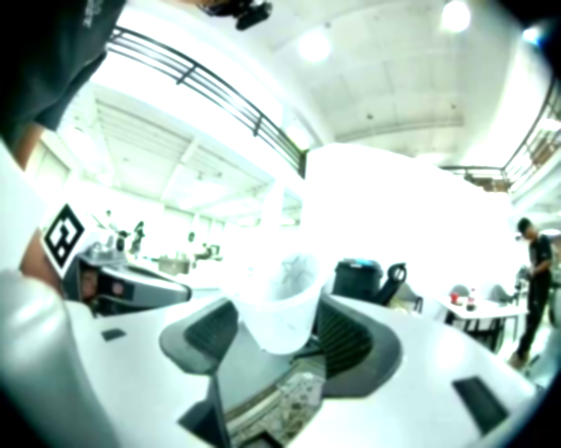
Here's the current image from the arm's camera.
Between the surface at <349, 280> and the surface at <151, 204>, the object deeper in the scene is the surface at <151, 204>.
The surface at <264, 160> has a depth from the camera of 2.22 m.
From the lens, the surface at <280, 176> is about 2.53 m away.
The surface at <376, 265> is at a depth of 1.41 m.
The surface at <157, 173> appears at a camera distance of 2.85 m.
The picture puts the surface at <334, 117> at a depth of 4.37 m.
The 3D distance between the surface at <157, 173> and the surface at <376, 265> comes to 4.94 m.
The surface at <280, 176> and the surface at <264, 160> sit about 0.45 m from each other.
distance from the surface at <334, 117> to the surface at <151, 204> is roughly 7.69 m
